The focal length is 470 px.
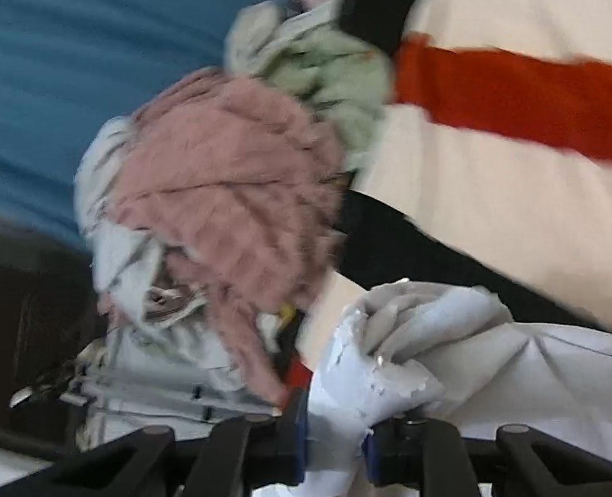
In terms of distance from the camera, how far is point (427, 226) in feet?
1.385

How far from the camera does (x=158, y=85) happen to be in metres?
1.437

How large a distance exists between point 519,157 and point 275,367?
2.873 feet

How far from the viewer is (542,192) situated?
0.322 metres

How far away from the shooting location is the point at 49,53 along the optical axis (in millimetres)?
1290

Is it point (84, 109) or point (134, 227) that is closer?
point (134, 227)

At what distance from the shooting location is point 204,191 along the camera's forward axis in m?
0.995

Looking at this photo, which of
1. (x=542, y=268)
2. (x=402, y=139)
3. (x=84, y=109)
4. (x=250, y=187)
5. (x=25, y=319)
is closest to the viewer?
(x=542, y=268)

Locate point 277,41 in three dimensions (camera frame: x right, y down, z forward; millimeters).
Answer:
(-86, -587, 1222)

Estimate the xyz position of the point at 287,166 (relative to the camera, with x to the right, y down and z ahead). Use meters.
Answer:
(-0.042, -0.183, 1.024)

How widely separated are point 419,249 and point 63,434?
70.54 inches

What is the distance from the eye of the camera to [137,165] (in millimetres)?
1060

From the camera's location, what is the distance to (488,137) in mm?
383

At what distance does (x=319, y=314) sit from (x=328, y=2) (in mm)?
970

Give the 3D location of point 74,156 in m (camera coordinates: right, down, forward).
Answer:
(-0.755, -0.311, 1.366)

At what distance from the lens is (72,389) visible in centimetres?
122.6

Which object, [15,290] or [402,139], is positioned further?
[15,290]

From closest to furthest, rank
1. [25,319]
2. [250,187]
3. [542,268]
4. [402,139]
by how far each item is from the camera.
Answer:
[542,268], [402,139], [250,187], [25,319]

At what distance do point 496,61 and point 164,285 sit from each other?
2.984 feet

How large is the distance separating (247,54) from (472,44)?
40.78 inches

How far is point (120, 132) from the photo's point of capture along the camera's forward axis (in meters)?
1.132

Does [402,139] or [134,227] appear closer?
[402,139]

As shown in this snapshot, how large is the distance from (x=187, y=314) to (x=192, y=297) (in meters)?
0.044
